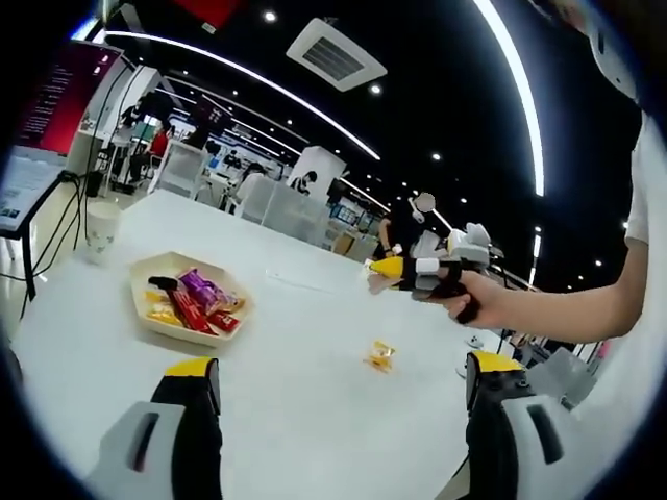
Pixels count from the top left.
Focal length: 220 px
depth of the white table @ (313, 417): 208mm.
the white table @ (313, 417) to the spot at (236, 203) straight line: 2047mm.
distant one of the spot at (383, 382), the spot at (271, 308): The spot at (271, 308).
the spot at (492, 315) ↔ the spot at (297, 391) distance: 283mm.
